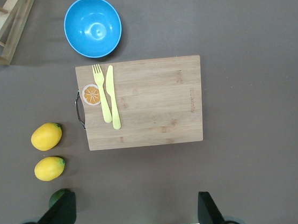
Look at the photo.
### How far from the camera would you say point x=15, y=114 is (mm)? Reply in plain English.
Point x=15, y=114 sits 588mm from the camera.

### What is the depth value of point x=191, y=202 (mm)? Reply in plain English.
Measured from the camera, point x=191, y=202 is 649mm away.

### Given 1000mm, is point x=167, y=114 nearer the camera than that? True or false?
true

